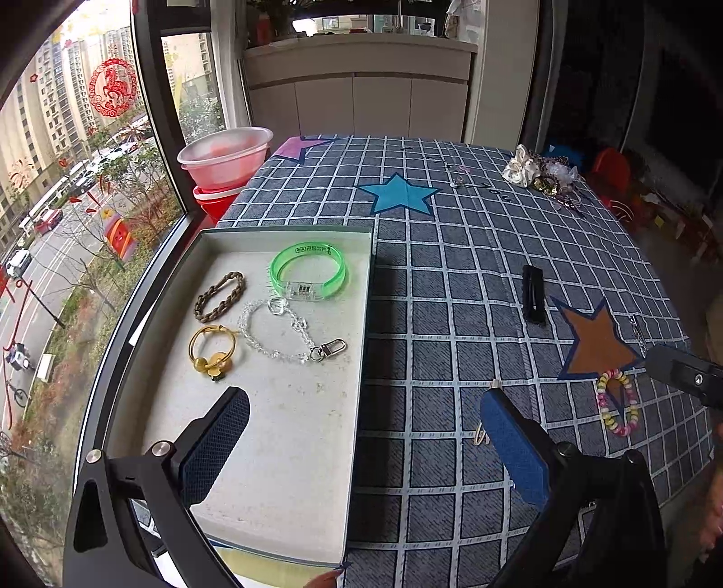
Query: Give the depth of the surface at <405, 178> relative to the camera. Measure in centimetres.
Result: 42.2 cm
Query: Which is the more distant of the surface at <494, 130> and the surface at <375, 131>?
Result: The surface at <375, 131>
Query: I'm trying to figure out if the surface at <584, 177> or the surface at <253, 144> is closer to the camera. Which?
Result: The surface at <253, 144>
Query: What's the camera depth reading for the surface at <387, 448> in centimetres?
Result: 18.4 cm
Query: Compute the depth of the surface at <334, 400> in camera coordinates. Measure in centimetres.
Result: 20.4 cm
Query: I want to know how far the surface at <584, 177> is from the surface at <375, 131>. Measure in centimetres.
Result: 131.4 cm
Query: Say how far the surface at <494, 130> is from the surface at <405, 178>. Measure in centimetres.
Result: 110.4 cm
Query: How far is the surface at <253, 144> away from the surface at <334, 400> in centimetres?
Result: 118.8 cm
